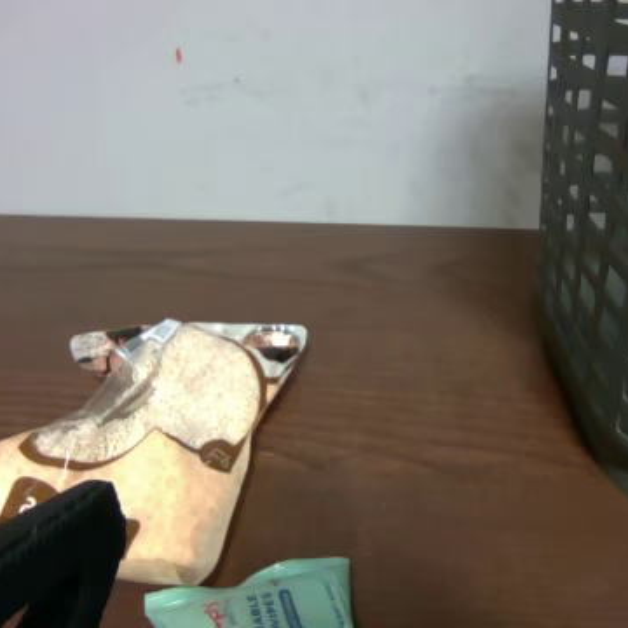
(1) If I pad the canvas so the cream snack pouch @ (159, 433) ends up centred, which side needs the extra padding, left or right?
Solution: left
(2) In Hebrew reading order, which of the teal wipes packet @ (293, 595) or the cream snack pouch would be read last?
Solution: the cream snack pouch
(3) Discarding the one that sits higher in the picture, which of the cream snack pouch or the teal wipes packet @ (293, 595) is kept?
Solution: the teal wipes packet
